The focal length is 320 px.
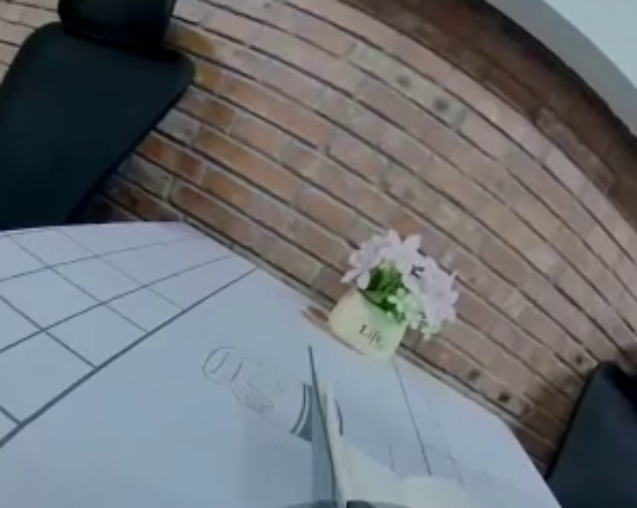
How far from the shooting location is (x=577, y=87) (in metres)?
0.582

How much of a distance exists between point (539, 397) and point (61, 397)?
87.8 cm

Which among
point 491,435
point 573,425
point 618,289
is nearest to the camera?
point 491,435

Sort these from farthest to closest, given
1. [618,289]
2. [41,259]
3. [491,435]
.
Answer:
[618,289] → [491,435] → [41,259]

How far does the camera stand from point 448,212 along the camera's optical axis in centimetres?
63.3

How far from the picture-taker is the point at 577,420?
507 mm

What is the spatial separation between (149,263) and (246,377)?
20.8 cm

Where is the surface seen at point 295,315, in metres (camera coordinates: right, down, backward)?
(-0.036, 0.093, -0.495)

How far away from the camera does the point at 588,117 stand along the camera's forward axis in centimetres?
58.4

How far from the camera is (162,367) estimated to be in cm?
22.5

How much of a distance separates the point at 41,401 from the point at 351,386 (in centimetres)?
31.3

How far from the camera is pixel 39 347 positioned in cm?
17.1

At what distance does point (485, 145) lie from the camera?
0.617m

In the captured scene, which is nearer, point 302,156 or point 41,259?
point 41,259

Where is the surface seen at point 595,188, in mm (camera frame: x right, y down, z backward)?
(592, -179, -593)

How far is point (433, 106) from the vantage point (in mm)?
624

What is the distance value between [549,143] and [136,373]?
79.3 centimetres

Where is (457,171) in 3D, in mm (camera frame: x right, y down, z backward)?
(270, -173, -627)

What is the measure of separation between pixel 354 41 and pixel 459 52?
0.208 m

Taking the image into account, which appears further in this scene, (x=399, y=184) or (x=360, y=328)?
(x=399, y=184)

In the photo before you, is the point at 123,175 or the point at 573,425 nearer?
the point at 573,425

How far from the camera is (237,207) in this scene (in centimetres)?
67.5

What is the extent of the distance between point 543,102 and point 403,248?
0.498 meters
